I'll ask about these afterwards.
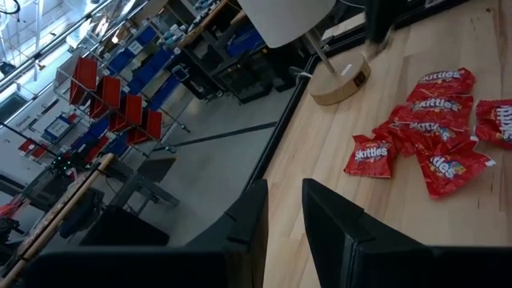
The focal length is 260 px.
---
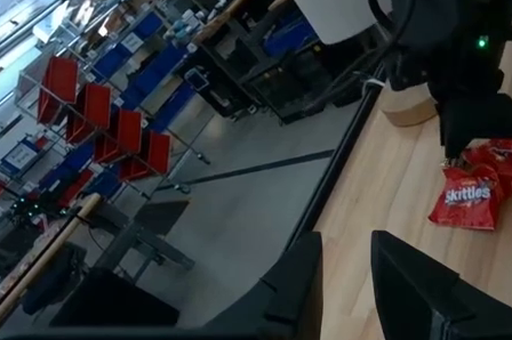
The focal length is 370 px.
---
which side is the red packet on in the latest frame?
right
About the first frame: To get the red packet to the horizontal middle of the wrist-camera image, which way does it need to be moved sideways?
left
